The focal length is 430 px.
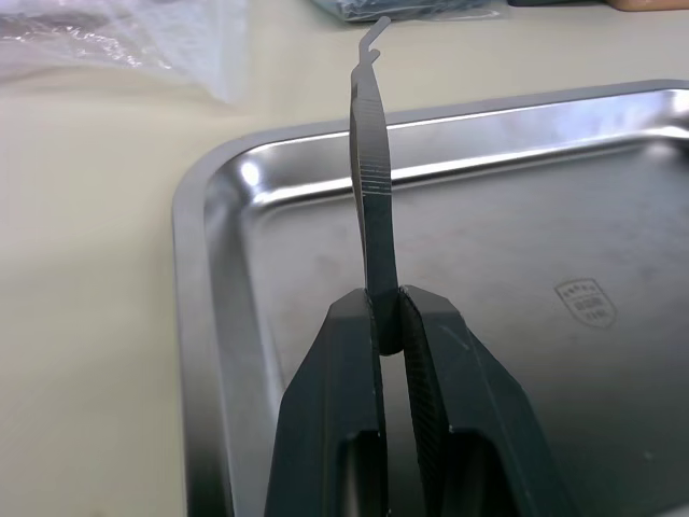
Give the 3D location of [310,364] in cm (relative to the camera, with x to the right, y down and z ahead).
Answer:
(-0.6, 1.8, 7.1)

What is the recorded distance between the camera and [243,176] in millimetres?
201

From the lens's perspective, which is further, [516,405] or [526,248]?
[526,248]

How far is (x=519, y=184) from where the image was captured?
0.773 feet

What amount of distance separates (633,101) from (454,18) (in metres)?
0.218

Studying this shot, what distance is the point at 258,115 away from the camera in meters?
0.277

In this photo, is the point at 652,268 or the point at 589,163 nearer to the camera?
the point at 652,268

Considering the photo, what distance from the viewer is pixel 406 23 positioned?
1.318 ft

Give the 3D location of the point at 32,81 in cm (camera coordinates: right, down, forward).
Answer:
(-22.3, -12.5, 29.4)

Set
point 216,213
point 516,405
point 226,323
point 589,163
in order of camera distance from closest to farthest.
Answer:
point 516,405 → point 226,323 → point 216,213 → point 589,163

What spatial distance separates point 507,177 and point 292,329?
0.155m

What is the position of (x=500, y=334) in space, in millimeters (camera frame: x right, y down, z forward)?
(61, 31, 169)

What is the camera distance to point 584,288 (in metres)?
0.185

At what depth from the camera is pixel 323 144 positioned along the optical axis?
21.2 centimetres

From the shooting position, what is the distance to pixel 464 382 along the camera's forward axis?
0.214 ft

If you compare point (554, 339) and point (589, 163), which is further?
point (589, 163)

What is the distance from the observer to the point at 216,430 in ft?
0.366

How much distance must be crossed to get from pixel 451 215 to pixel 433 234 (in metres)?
0.018

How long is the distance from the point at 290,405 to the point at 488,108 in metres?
0.218

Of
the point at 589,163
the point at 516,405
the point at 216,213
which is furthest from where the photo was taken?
the point at 589,163

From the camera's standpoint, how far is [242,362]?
14.4cm

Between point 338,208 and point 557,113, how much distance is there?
5.50 inches

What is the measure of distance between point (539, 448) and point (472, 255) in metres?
0.147
